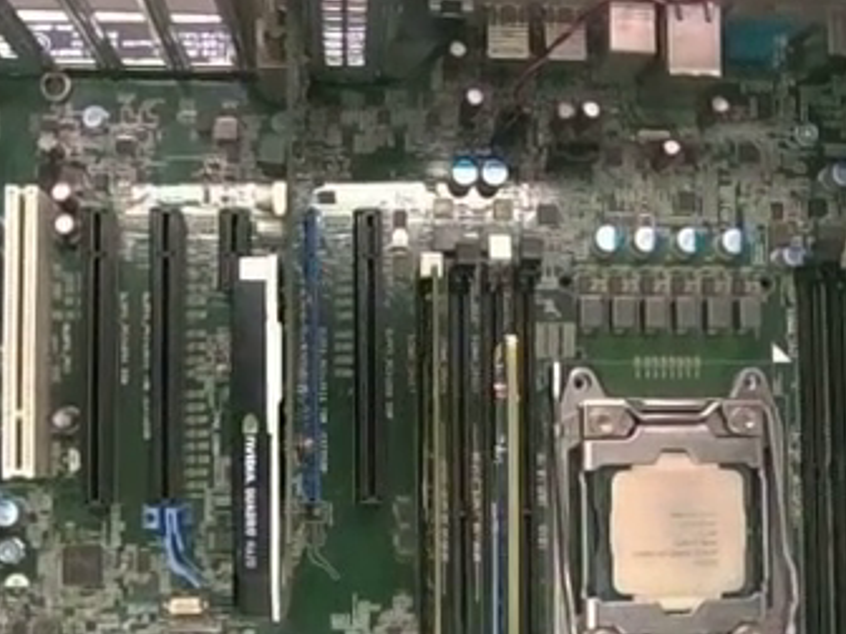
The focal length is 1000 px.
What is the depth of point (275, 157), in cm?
31.0
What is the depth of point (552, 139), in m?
0.321
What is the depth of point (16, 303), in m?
0.290
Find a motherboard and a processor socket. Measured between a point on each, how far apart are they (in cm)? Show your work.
Motherboard: pixel (383, 421), depth: about 30.8 cm
Processor socket: pixel (676, 569), depth: about 31.1 cm
Offset across the image: about 10.2 cm
Depth offset = 31.1 - 30.8 = 0.3 cm
Straight-line distance = sqrt(offset across the image^2 + depth offset^2) = sqrt(10.2^2 + 0.3^2) = 10.2 cm
